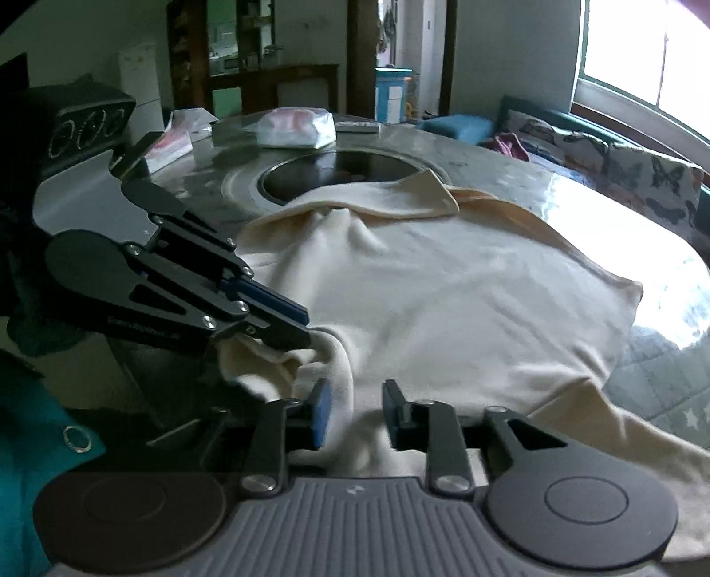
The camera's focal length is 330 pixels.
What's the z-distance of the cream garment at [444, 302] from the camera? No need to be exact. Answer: about 9 in
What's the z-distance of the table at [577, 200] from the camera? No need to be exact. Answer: about 17 in
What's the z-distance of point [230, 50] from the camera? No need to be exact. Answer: about 141 in
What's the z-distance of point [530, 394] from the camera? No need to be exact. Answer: about 7 in
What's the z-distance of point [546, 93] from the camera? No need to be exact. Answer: about 56 in
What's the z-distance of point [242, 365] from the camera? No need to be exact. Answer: about 7 in
